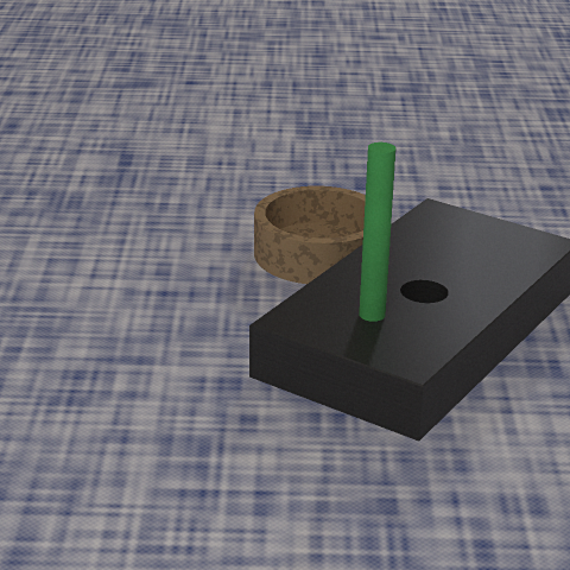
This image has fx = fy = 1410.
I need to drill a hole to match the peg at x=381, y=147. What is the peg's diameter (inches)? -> approximately 0.4 inches
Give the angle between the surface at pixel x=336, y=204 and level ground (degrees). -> approximately 90°
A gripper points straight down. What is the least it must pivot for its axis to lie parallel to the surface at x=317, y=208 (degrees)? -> approximately 0°
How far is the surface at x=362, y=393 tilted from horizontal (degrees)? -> approximately 90°
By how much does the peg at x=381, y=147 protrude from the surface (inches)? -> approximately 2.5 inches
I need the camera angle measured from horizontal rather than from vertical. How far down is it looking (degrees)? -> approximately 29°
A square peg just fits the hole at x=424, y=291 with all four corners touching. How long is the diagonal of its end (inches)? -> approximately 0.7 inches
